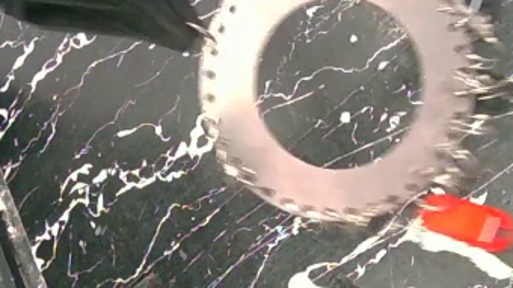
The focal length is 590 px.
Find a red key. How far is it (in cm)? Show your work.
Pixel: (482, 226)
Opposite edges: (464, 241), (477, 204)
Size in the image = √((477 − 464)² + (241 − 204)²) = 39 px
Actual size ≈ 2.0 cm
Distance = focal length × actual size ÷ size in the image = 590 × 2.0 ÷ 39 = 30.3 cm
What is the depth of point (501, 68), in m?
0.306
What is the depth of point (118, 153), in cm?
43.6
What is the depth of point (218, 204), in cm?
38.3
